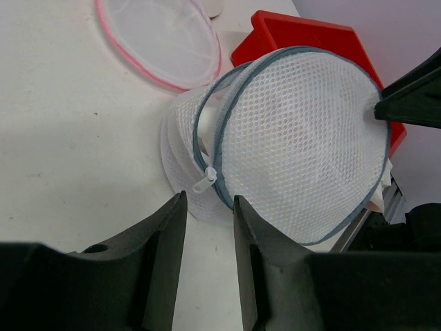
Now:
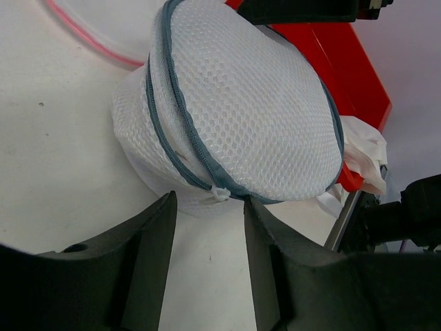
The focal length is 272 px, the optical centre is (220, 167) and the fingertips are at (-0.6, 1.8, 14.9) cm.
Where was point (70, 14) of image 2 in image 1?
[125, 48]
